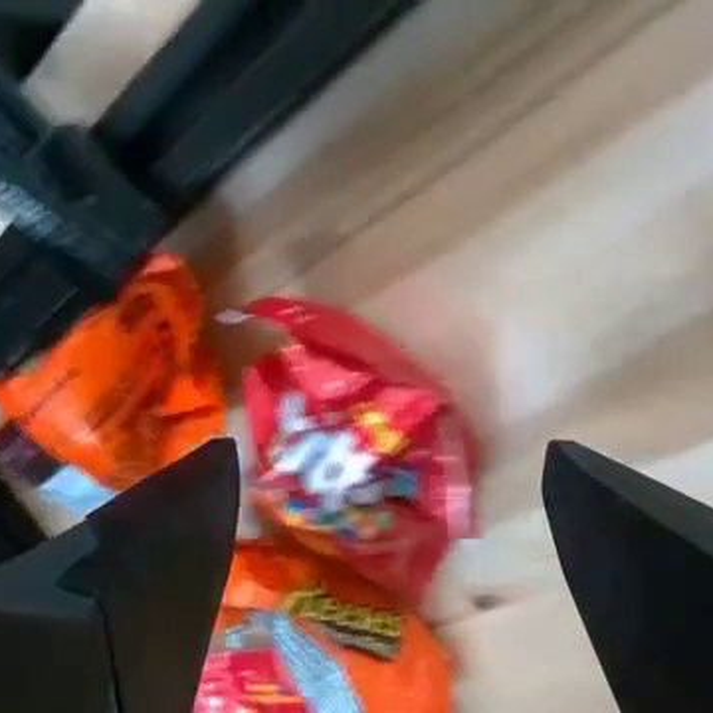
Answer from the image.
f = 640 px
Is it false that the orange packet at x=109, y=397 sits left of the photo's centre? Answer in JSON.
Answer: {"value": "no"}
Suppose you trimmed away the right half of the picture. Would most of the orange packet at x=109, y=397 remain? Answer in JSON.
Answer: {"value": "yes"}
